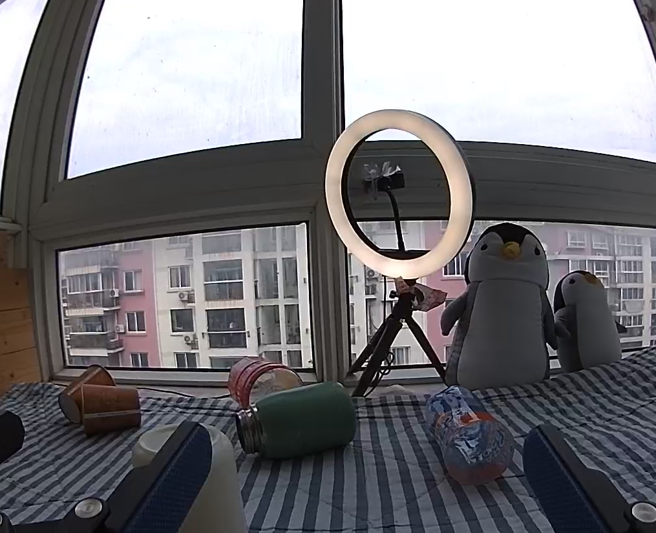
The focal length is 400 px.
Query: In this picture, how far from the camera is the surface at column 273, row 422, in centimetres? A rough figure will do.
Result: About 39 centimeters
Query: Seen from the camera, which is farther off, the surface at column 505, row 526 or the surface at column 282, row 62?
Result: The surface at column 282, row 62
Query: Determine whether the surface at column 589, row 313 is located at a distance greater than 30 centimeters from the camera.
Result: Yes
Query: 100 centimeters — is the surface at column 595, row 380 closer than that to the camera?
Result: Yes
Query: Depth to the surface at column 99, row 230, please. Report lengths in centimetres. A rough figure will do.
Result: About 77 centimeters
Query: At what distance from the camera does the surface at column 64, row 238 appear, in centimetres? A rough figure will do.
Result: About 79 centimeters
